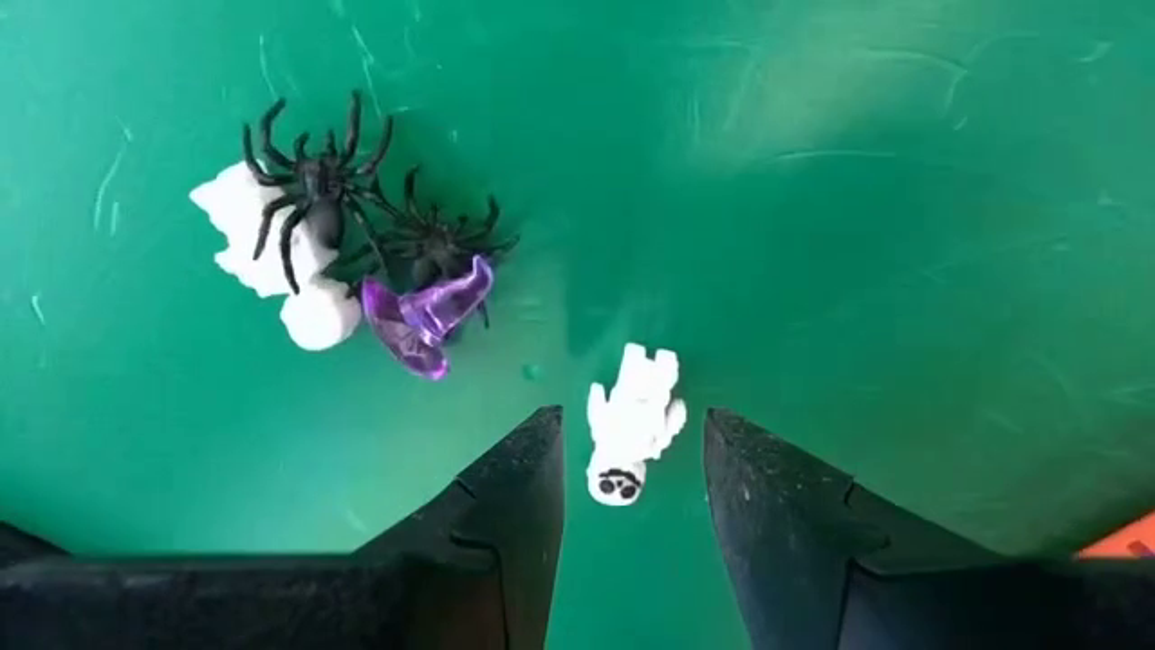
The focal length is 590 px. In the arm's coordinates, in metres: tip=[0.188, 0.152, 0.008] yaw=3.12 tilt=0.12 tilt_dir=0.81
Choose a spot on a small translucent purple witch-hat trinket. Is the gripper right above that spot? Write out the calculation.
Small translucent purple witch-hat trinket: at (415, 318)
Where the gripper would land: (636, 407)
Offset right in the image ≈ -0.041 m
Offset up in the image ≈ 0.020 m
Image right, in the arm's axes = (cos(yaw), sin(yaw)) = (cos(3.12), sin(3.12)) = (-1.000, 0.022)
Image up, in the arm's axes = (-sin(yaw), cos(yaw)) = (-0.022, -1.000)
Move = offset right · image right + offset up · image up = -0.041 · (-1.000, 0.022) + 0.020 · (-0.022, -1.000) = (0.041, -0.021) m
New position = tip + move = (0.188, 0.152) + (0.041, -0.021) = (0.229, 0.131) m
Length of the move = √(0.041² + (-0.021)²) = 0.046 m
Lined up (within 0.02 m)? 0.046 ≥ 0.02, so no
